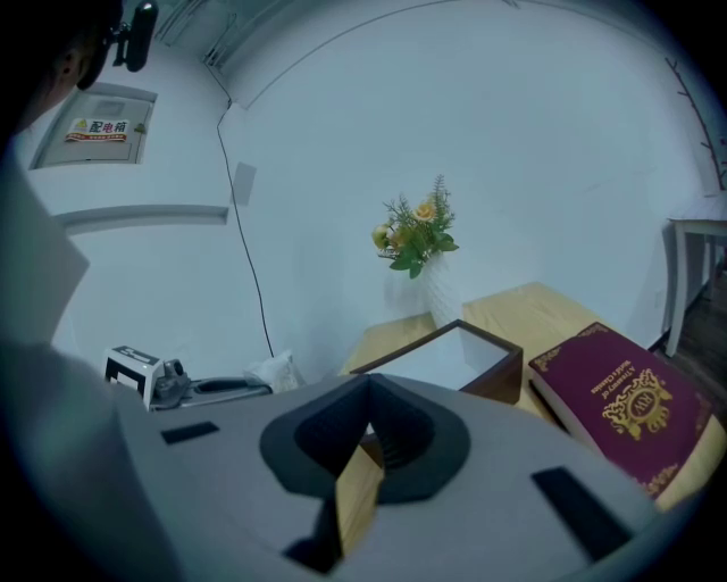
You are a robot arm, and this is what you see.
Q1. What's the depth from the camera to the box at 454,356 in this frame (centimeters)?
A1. about 26 cm

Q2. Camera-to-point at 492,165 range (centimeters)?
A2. about 37 cm

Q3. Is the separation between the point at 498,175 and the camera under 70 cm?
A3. yep

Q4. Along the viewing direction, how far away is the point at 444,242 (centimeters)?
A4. about 30 cm

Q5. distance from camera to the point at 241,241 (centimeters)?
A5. about 69 cm

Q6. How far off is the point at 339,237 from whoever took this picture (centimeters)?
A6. about 58 cm

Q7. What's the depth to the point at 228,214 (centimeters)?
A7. about 62 cm

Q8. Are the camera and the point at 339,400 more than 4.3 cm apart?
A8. yep

